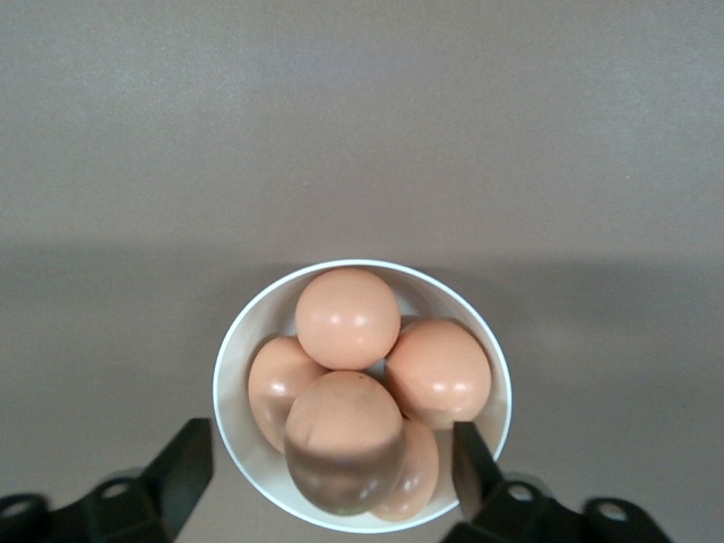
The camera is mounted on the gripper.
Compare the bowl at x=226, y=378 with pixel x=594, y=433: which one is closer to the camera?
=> The bowl at x=226, y=378.
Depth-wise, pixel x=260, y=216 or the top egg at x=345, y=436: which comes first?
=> The top egg at x=345, y=436.
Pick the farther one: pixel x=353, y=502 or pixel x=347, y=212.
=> Pixel x=347, y=212.
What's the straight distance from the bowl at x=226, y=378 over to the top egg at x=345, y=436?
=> Approximately 0.064 m.
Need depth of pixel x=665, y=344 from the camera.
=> Approximately 0.206 m.
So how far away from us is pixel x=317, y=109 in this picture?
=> Approximately 0.192 m.
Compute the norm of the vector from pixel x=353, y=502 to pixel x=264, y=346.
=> Approximately 0.074 m.
